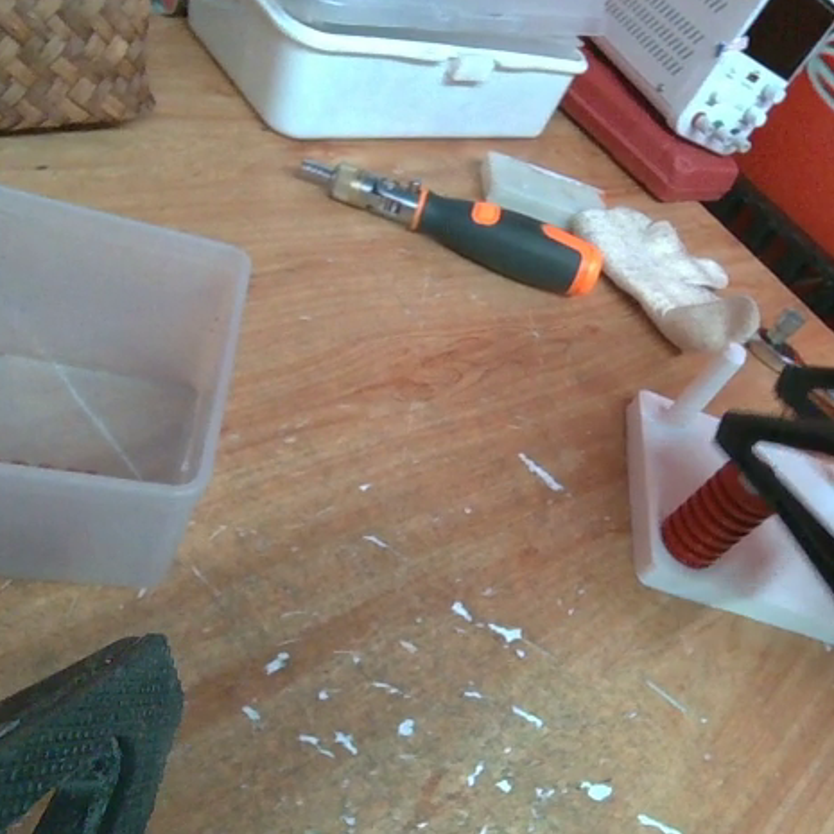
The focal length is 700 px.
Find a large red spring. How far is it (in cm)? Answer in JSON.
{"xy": [721, 512], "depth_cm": 29.9}
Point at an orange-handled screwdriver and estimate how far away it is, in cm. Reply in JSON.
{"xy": [515, 244], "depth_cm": 41.8}
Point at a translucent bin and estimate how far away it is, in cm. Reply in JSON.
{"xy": [81, 329], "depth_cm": 26.2}
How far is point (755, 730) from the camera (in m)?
0.299
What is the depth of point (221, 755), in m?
0.212
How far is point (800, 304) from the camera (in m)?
0.607
